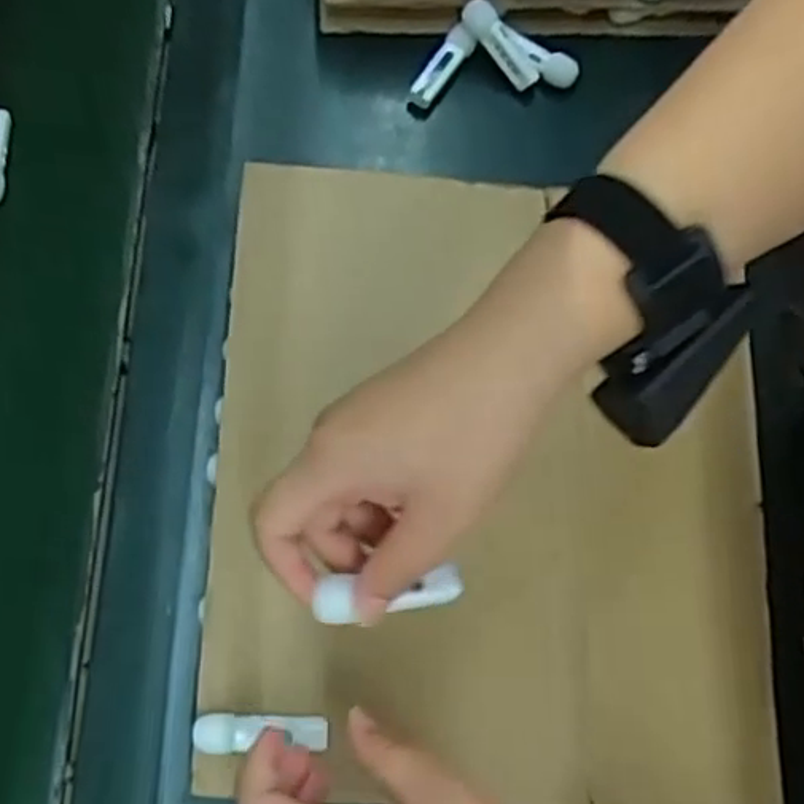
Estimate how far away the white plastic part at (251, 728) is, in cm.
45.7
